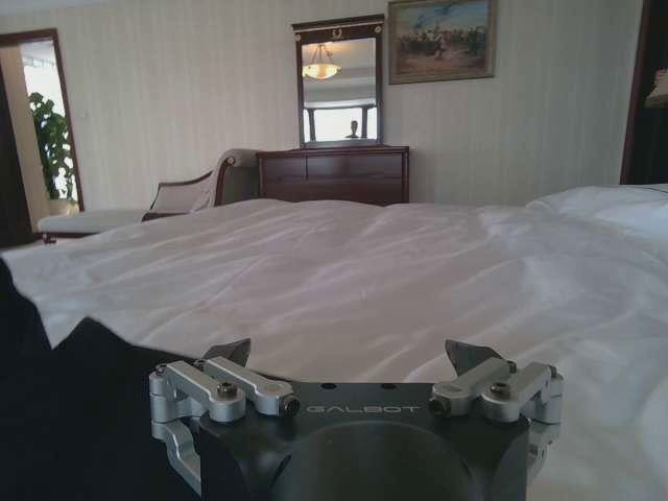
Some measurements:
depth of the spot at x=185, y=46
141.1 inches
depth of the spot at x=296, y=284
21.0 inches
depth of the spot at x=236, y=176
122.0 inches
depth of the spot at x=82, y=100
154.4 inches
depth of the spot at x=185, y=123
147.3 inches
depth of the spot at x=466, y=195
132.2 inches
